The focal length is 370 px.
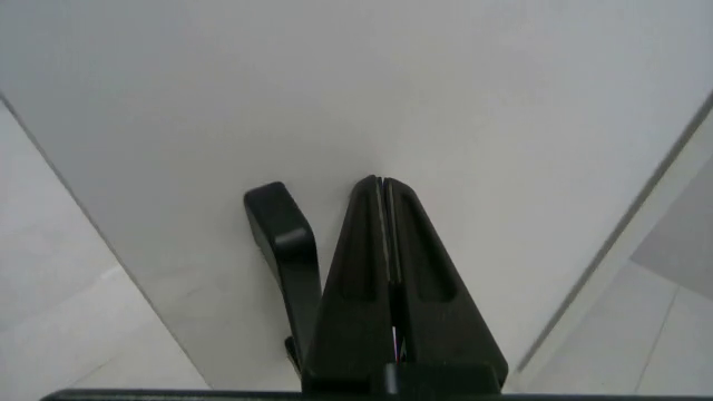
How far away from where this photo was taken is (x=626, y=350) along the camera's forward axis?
0.818 metres

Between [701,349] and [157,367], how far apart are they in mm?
1210

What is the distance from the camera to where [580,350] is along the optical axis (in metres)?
0.819

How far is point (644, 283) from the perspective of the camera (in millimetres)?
962

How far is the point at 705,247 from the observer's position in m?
0.859

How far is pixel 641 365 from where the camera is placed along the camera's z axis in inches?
31.15

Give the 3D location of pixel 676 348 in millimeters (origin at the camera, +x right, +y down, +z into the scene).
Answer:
(738, 337, 819)

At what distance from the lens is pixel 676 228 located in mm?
891

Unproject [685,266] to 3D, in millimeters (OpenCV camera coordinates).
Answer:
(841, 169, 909)

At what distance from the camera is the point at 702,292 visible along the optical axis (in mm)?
905

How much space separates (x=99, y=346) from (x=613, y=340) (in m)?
1.162

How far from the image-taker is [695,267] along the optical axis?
0.893 meters

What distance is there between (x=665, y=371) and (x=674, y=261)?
0.979ft

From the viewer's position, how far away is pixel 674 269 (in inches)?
36.63

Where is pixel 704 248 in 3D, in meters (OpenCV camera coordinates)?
(0.843, 0.117, 0.861)
